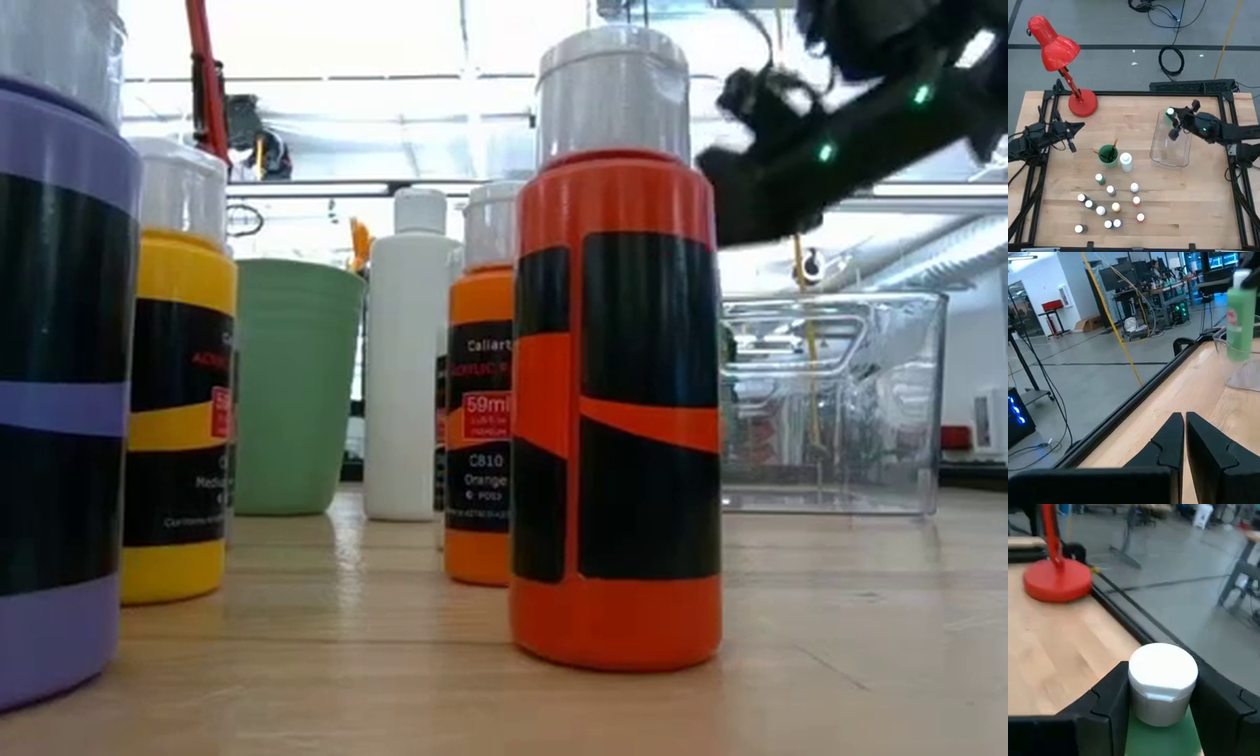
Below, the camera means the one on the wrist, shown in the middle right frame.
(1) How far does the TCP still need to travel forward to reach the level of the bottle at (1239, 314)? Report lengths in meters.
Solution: The remaining forward travel before the fingers are even with the bottle at (1239, 314) is 0.316 m.
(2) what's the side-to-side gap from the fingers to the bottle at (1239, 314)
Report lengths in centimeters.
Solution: The lateral offset of the bottle at (1239, 314) from the gripper fingertips is 12.6 cm to the right.
